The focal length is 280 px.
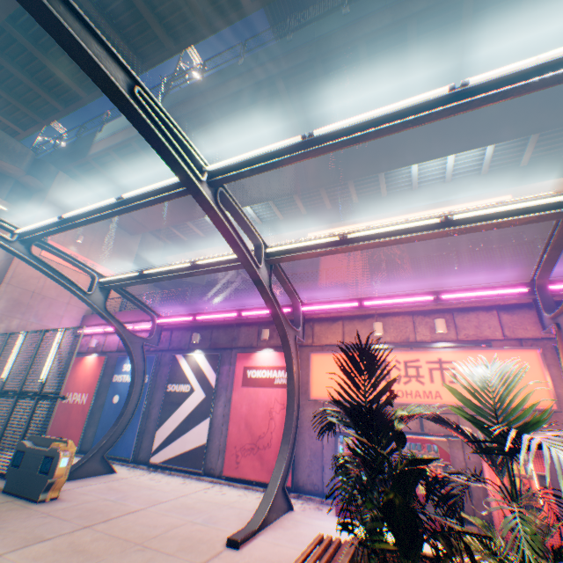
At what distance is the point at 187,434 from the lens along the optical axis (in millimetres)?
11242

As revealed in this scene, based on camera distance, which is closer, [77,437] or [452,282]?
[452,282]

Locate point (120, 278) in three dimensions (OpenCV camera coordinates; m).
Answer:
(-6.18, -0.12, 10.78)

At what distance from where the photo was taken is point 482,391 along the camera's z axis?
3891mm

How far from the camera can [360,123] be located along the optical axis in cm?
488

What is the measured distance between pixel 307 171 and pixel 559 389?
12758 millimetres

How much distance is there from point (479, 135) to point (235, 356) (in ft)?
46.9

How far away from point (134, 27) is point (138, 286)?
18.7m

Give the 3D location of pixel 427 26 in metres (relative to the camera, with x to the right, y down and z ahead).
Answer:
(5.44, -9.46, 10.45)

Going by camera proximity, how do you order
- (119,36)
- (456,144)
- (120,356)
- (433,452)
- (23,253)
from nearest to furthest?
(433,452)
(23,253)
(119,36)
(456,144)
(120,356)

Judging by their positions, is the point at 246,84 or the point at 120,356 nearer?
the point at 246,84

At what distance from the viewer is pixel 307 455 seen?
368 inches

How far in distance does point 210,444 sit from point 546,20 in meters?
19.6

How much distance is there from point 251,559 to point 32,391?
9766mm

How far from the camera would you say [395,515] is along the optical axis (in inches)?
125

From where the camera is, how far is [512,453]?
3.33 meters

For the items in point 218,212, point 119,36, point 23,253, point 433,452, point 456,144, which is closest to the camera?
point 218,212

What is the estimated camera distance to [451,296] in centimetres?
858

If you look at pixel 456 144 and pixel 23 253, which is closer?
pixel 23 253

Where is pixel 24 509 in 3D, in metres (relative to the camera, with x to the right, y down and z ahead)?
(-6.04, 5.36, 6.61)

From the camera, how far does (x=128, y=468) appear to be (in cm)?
1134

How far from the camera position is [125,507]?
23.6ft

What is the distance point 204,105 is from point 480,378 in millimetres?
15033
